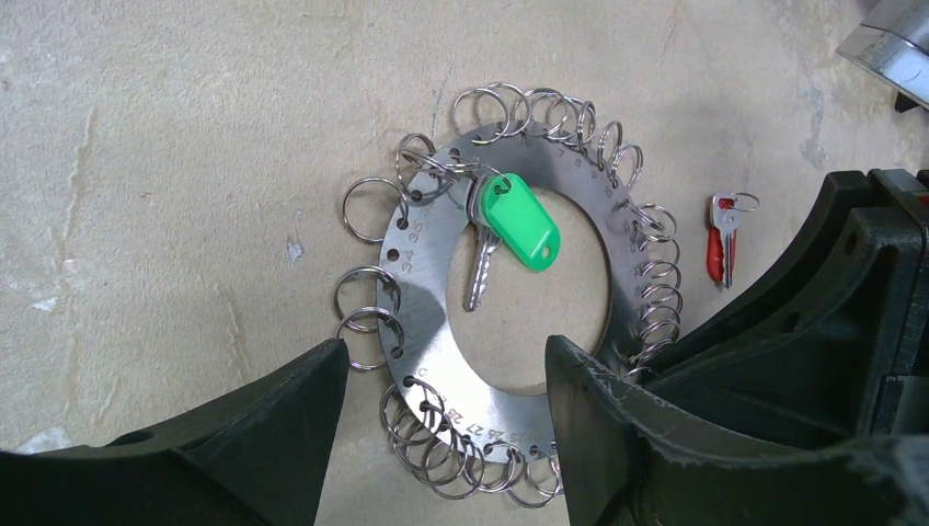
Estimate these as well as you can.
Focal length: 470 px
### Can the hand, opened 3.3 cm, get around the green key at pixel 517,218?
yes

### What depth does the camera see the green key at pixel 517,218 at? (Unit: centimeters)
18.6 cm

